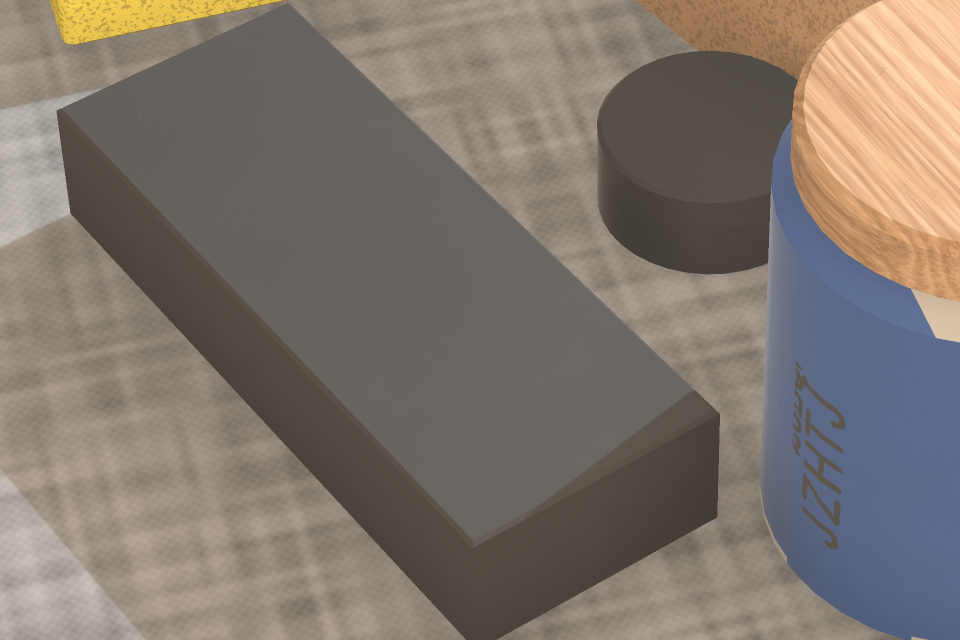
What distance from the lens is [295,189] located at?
2.751ft

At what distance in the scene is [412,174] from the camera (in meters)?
0.841

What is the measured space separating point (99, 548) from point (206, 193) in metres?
0.082

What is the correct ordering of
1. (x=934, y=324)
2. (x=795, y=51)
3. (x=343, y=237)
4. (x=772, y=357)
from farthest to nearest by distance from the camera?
(x=795, y=51)
(x=343, y=237)
(x=772, y=357)
(x=934, y=324)

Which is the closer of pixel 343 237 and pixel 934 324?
pixel 934 324

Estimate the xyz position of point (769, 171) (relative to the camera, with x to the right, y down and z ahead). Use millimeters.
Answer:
(63, -33, 852)

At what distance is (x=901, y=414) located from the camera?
73.6 cm

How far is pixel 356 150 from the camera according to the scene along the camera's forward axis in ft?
2.778

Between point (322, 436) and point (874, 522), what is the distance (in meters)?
0.121

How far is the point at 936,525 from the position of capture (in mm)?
754

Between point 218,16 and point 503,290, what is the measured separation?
149 mm

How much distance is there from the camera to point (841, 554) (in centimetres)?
77.4

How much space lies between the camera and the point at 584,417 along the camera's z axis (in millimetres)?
789

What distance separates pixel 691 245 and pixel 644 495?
0.280ft

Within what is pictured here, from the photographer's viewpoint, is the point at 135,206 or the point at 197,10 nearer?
the point at 135,206

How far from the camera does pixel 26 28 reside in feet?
3.048

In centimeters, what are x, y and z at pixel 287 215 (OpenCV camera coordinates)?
(-4.1, -2.2, 83.3)
